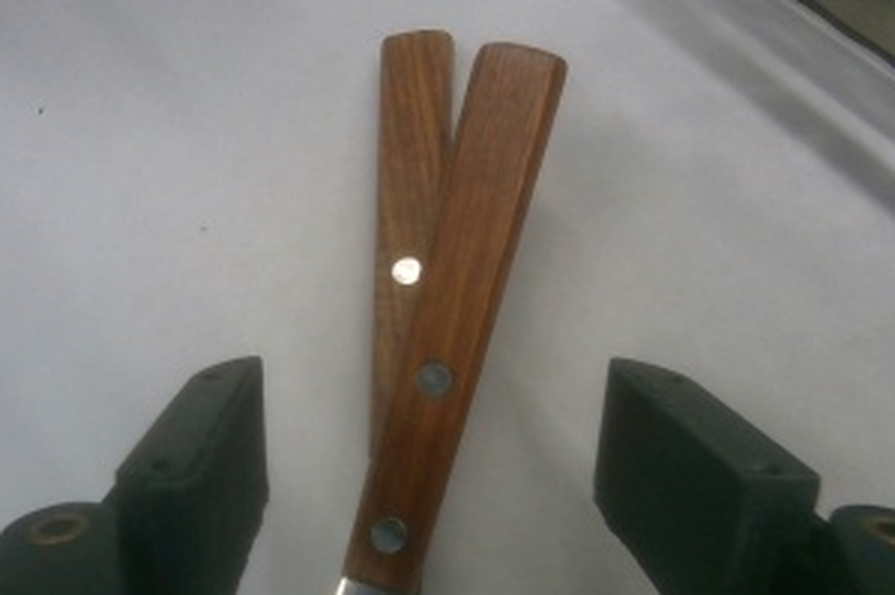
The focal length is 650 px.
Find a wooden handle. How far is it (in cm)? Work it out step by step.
Position in the image: (516, 73)
Edges: (379, 584), (525, 48)
Span in pixels = sqrt((525 - 379)**2 + (584 - 48)**2) = 556 px
Physical span ~ 9.6 cm
Depth = focal length * physical span / span in pixels = 650 * 9.6 / 556 = 11.2 cm
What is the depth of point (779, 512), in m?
0.066
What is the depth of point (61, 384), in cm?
15.2
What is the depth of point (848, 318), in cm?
12.6
